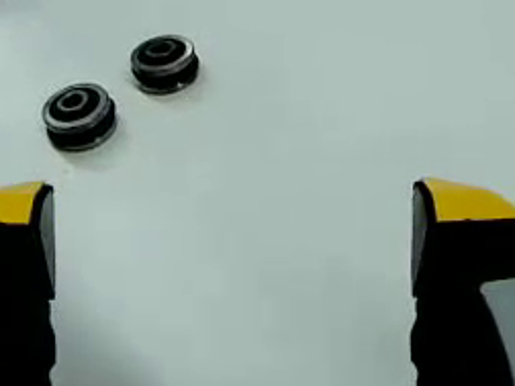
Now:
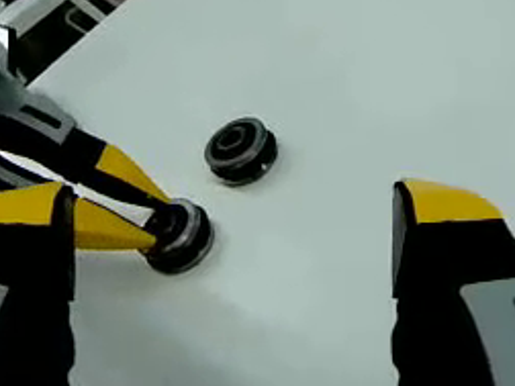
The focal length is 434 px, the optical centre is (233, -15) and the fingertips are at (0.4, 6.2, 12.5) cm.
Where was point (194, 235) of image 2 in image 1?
[99, 120]
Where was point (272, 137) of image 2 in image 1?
[197, 61]
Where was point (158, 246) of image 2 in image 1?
[60, 120]
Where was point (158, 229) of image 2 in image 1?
[66, 105]
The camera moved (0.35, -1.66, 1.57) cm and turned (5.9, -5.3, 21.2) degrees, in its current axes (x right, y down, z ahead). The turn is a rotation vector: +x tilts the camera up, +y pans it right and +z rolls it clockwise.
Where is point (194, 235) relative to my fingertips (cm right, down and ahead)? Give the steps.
Same point in image 1: (99, 120)
Lens distortion: too large to triangulate
Estimated depth ~ 19.5 cm
Right of the camera ~ -2.0 cm
Down from the camera ~ 12.8 cm
Offset = (right, down, depth) - fingertips = (-2.0, 12.8, 19.5) - (0.4, 6.2, 12.5) = (-2.4, 6.6, 7.0) cm
Would closing now pinch that exact spot? no
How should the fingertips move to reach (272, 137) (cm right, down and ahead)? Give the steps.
Same point in image 1: (197, 61)
Lens distortion: too large to triangulate
Estimated depth ~ 24.9 cm
Right of the camera ~ 2.4 cm
Down from the camera ~ 9.2 cm
Offset = (right, down, depth) - fingertips = (2.4, 9.2, 24.9) - (0.4, 6.2, 12.5) = (2.0, 3.0, 12.4) cm
Would closing now pinch that exact spot? no
